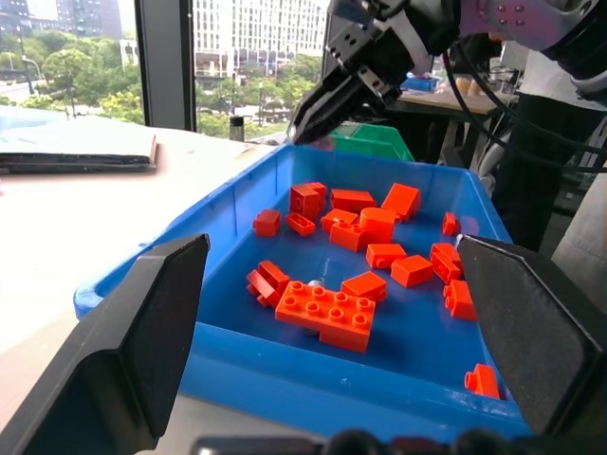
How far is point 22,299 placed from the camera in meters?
0.269

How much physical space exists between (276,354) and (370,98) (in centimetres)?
27.7

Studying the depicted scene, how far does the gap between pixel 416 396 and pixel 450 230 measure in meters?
0.280

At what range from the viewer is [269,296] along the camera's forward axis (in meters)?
0.254

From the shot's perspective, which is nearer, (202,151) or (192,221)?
(192,221)

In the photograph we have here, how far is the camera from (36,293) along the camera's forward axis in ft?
0.910

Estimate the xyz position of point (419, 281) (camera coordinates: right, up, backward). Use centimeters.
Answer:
(9.6, -4.3, -30.7)

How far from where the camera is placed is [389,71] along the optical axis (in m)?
0.316

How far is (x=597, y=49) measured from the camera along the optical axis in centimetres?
26.7

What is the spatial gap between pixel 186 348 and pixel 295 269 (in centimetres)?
23.1

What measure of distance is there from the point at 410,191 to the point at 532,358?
0.359 m

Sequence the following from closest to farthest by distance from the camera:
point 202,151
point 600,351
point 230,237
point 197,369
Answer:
point 600,351 < point 197,369 < point 230,237 < point 202,151

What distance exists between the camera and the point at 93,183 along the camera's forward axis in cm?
48.1

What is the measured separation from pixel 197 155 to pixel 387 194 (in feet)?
1.089

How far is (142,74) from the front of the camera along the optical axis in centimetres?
125.4

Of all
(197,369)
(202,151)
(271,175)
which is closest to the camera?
(197,369)

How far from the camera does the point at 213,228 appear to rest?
0.293 meters

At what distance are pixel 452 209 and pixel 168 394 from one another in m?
0.410

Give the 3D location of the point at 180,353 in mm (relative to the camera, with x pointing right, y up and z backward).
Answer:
(-26, -27, -81)

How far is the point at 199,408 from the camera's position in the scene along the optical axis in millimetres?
192

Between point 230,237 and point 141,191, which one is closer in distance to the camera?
point 230,237

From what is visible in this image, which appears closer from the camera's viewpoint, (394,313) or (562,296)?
(562,296)

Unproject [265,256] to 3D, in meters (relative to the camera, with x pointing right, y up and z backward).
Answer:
(-0.033, -0.024, -0.329)
